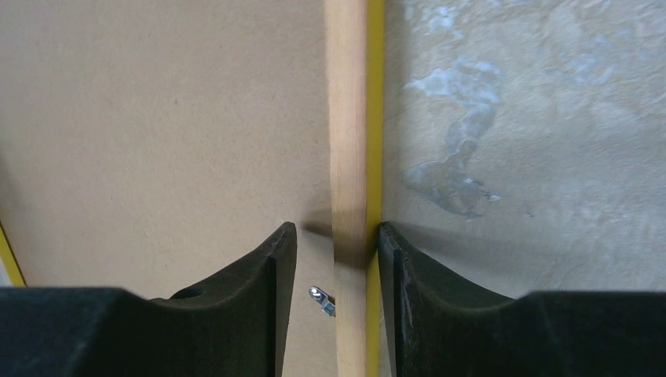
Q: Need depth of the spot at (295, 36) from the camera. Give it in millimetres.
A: about 129 mm
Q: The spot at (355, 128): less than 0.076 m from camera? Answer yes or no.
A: no
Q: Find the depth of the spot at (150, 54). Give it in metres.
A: about 0.161 m
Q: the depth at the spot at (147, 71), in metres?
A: about 0.165 m
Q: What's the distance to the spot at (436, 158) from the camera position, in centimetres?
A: about 13.3 cm
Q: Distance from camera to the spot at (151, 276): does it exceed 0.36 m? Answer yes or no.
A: no
